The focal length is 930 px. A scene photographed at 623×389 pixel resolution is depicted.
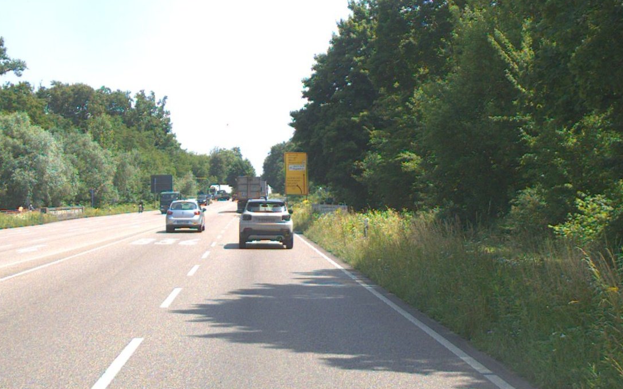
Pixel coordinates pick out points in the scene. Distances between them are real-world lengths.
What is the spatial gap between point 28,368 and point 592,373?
16.5 ft

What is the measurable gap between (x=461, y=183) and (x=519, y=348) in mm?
34178

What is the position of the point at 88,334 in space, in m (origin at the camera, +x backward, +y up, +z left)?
(-10.95, -1.59, 2.65)

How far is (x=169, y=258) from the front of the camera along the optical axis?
25.6 metres

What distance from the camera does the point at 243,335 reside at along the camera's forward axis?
10.8m

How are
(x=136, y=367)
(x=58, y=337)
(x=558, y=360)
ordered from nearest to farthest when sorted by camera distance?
1. (x=558, y=360)
2. (x=136, y=367)
3. (x=58, y=337)

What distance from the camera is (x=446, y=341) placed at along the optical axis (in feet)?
34.5

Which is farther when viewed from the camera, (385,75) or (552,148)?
(385,75)

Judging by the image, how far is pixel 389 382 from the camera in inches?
318

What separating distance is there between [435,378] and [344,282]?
984cm

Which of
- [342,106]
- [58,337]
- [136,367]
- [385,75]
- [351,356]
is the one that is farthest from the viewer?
[342,106]

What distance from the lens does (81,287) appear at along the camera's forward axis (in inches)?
669

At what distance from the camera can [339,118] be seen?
78.6 m

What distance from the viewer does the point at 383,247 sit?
20.6 metres

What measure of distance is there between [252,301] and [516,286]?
534cm

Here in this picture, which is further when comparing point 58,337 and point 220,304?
point 220,304

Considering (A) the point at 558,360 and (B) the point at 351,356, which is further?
(B) the point at 351,356

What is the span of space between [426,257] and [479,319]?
549cm

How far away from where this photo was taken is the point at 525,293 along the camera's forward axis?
994 centimetres

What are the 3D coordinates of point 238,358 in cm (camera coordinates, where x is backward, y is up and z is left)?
(-926, -156, 73)

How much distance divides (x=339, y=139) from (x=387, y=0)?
3125 centimetres

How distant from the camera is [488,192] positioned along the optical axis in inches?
1654

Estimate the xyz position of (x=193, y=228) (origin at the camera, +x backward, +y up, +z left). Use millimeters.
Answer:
(-41506, -1474, 5310)
